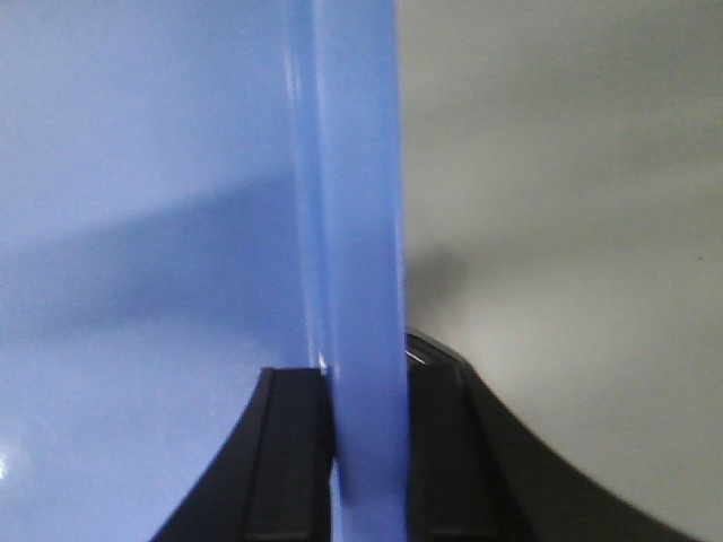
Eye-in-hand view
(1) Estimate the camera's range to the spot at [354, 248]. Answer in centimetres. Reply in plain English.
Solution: Estimated at 9.8 centimetres.
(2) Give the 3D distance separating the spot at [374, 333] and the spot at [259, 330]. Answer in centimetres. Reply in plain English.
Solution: Roughly 6.5 centimetres.
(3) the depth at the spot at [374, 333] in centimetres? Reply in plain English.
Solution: Somewhere near 9.9 centimetres.
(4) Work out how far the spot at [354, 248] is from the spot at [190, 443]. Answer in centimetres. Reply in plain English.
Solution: Estimated: 9.4 centimetres.
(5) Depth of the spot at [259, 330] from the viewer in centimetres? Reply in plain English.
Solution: Roughly 15.6 centimetres from the viewpoint.
